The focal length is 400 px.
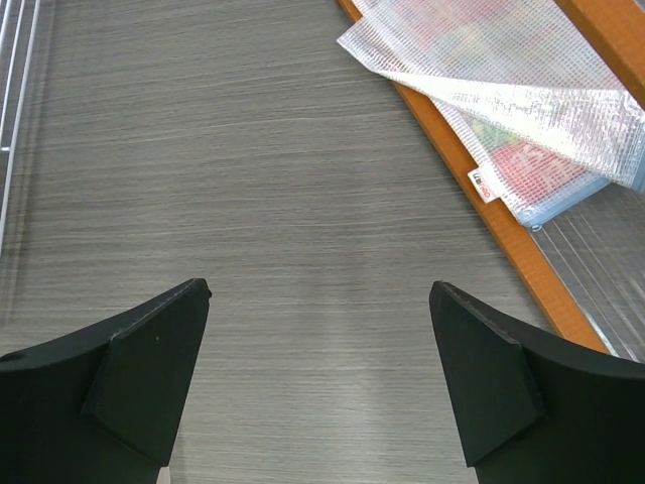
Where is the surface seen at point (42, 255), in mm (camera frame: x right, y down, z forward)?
(-266, 13, 370)

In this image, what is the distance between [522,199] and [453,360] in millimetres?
192

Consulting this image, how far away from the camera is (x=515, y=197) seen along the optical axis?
0.905 ft

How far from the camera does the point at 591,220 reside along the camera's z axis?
0.990 feet

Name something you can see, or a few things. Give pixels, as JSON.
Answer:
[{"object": "clear mesh pouch", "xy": [504, 91]}]

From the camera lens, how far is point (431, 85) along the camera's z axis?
0.296m

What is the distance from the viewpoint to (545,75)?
282mm

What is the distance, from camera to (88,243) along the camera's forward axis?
0.365m

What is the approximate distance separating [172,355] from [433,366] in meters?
0.237

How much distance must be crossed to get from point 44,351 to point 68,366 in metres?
0.013

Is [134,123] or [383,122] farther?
[134,123]

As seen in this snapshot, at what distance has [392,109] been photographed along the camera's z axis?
0.340 metres

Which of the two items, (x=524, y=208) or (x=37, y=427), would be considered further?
(x=524, y=208)

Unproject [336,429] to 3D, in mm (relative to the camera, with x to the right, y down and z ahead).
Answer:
(9, 147, 309)

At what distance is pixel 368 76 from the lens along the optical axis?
347 mm

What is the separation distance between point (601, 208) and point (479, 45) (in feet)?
0.512

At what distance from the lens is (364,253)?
326 mm

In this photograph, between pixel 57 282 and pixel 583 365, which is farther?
pixel 57 282
